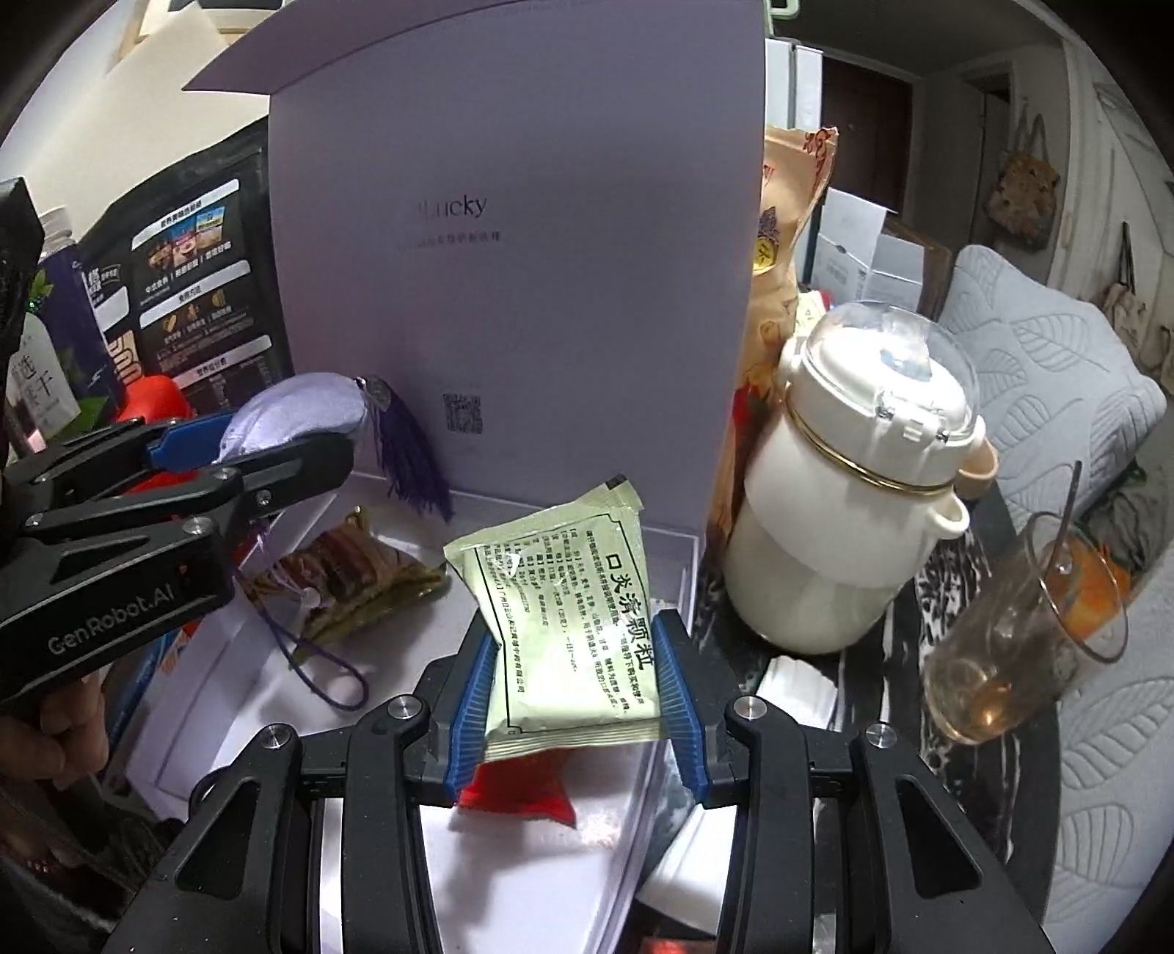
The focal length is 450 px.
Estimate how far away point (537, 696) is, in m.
0.102
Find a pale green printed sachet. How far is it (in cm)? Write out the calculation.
Location: (571, 625)
Endpoints: (489, 627), (650, 607)
Size in the image = sqrt((650 - 489)^2 + (627 - 607)^2) = 162 px
Real size: about 4.4 cm
Depth = focal length * real size / size in the image = 450 * 4.4 / 162 = 12.2 cm
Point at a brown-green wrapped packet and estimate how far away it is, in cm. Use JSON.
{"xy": [359, 580], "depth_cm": 19.9}
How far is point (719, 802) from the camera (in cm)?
6.4
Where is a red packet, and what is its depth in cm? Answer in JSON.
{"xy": [522, 792], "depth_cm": 14.4}
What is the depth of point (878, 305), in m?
0.138
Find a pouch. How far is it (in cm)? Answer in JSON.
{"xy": [294, 412], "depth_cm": 12.6}
